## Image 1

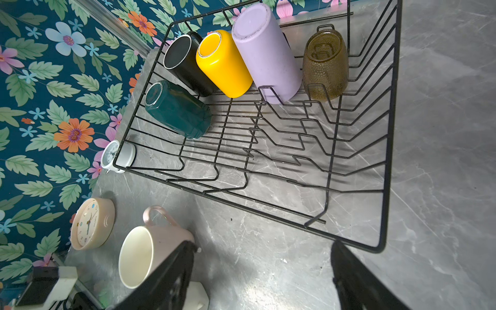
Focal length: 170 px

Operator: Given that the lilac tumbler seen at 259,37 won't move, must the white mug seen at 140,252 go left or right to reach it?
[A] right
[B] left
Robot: [A] right
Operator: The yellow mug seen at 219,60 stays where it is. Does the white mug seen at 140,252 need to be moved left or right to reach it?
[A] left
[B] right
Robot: [B] right
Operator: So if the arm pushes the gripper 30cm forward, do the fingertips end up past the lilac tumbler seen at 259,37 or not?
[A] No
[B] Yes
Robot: [B] Yes
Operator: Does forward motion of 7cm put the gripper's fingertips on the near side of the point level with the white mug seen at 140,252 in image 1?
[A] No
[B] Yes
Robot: [B] Yes
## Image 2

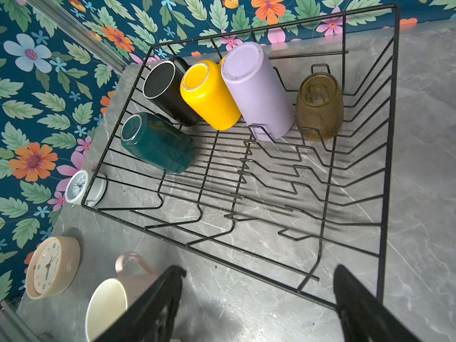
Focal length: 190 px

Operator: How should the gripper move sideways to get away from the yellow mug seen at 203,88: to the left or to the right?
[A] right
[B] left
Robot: [A] right
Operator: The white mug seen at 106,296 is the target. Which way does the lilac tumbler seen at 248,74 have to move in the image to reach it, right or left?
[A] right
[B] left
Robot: [B] left
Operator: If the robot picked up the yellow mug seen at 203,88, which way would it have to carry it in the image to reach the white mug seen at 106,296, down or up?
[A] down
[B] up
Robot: [A] down
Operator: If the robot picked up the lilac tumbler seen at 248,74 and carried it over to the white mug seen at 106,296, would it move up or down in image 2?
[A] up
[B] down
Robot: [B] down
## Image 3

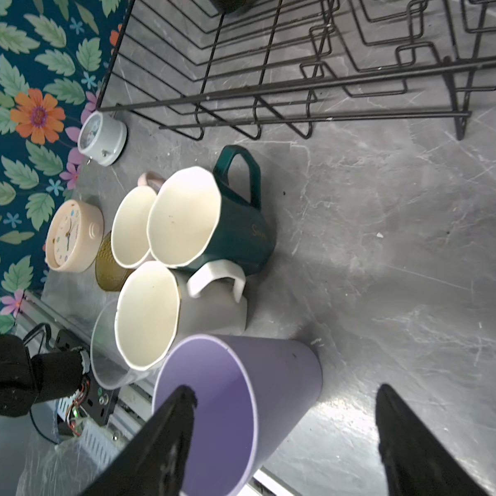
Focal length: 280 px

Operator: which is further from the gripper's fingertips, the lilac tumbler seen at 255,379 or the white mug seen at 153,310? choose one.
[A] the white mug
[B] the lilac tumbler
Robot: [A] the white mug
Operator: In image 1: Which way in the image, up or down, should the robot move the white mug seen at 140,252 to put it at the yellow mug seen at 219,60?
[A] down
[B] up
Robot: [B] up
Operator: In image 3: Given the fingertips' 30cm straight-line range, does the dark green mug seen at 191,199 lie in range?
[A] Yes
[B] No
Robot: [A] Yes
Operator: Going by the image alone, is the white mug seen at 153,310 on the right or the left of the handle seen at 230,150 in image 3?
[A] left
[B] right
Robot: [A] left
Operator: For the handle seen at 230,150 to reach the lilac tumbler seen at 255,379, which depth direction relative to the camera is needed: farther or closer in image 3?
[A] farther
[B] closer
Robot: [B] closer
